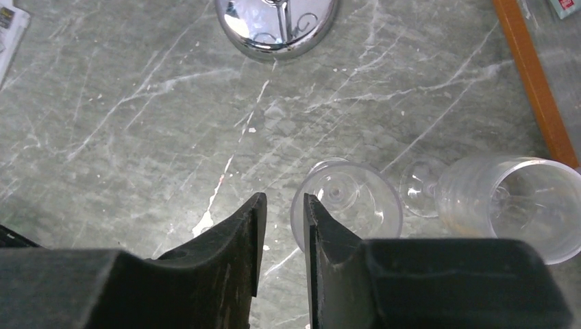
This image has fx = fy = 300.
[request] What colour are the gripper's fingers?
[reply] The gripper's fingers are black.
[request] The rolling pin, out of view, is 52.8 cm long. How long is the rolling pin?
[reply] The rolling pin is 52.8 cm long.
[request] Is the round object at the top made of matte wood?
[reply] No, the round object at the top is shiny, chrome-like metal.
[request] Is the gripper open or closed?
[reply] Slightly open
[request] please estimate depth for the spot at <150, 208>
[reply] approximately 37 centimetres
